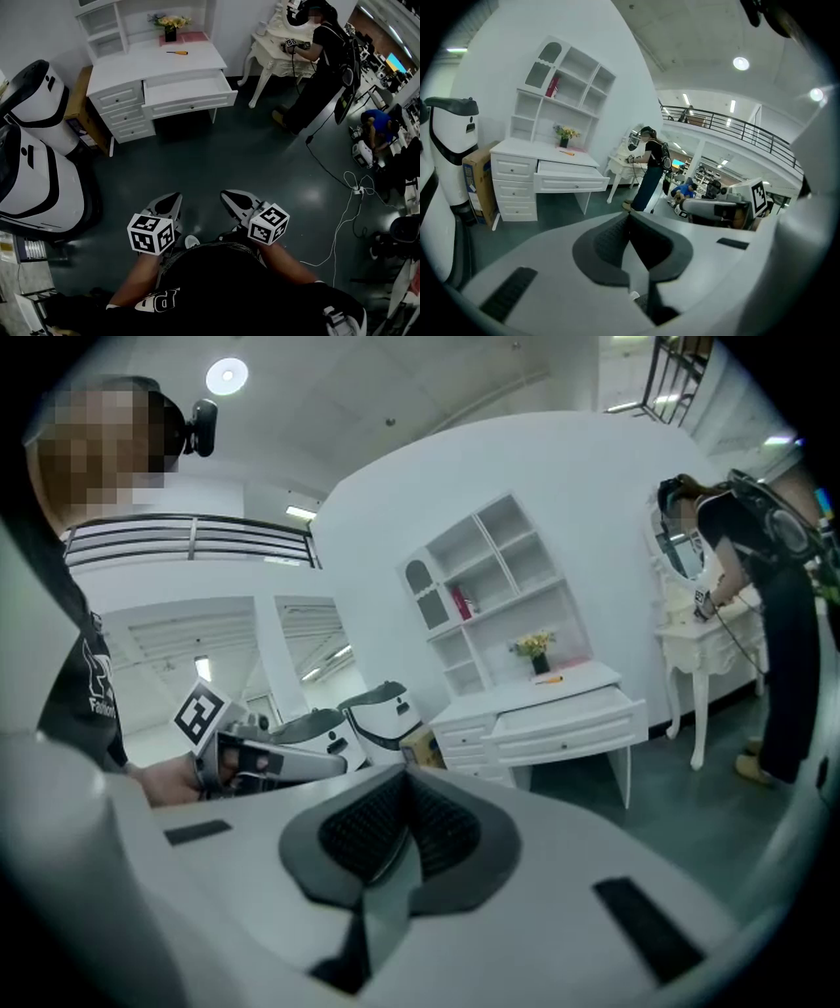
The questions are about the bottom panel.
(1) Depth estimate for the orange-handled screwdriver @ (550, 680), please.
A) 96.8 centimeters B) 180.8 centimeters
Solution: A)
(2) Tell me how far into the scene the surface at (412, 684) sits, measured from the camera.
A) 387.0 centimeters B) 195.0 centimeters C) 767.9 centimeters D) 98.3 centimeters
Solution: B)
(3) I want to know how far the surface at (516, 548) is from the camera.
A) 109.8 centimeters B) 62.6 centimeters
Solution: A)
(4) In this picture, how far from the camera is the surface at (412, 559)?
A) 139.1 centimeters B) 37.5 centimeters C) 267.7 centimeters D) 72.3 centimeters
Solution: A)
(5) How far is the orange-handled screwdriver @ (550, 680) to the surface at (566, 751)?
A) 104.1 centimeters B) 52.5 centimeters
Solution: B)
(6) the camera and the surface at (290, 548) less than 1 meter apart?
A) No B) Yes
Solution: A)
